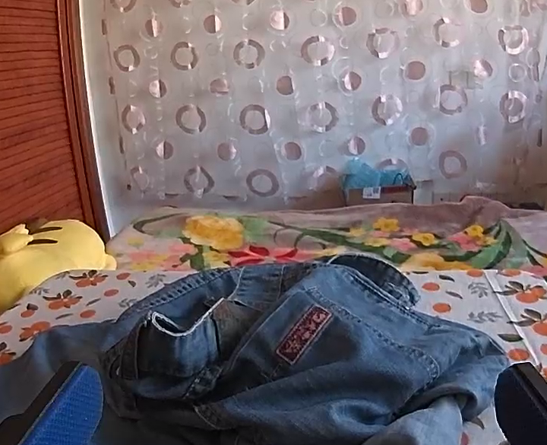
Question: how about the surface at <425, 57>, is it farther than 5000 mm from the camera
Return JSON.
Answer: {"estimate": false}

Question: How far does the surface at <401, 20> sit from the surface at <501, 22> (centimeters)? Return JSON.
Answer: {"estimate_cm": 48.7}

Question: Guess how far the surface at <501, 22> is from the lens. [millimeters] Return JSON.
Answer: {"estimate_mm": 1859}

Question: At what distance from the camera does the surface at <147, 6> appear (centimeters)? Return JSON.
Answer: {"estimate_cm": 211.1}

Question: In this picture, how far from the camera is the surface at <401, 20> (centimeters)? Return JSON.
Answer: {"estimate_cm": 196.1}

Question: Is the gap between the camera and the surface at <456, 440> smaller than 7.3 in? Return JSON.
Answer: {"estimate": false}

